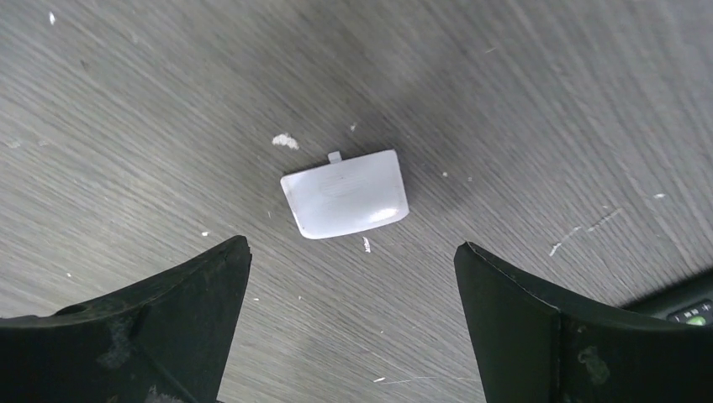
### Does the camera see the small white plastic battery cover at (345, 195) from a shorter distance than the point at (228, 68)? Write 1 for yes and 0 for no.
0

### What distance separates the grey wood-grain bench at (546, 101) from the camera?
Maybe 13.8 cm.

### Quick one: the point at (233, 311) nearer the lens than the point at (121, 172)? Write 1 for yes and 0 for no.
1

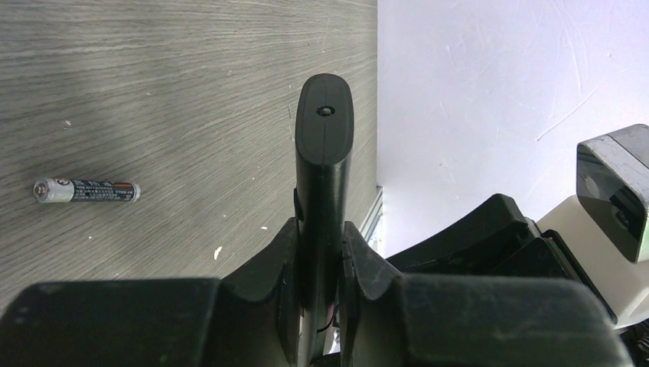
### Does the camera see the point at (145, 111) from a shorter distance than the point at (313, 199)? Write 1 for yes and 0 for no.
0

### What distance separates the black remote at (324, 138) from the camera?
Maybe 8.2 cm.

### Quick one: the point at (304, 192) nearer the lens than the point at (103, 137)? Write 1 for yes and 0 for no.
1

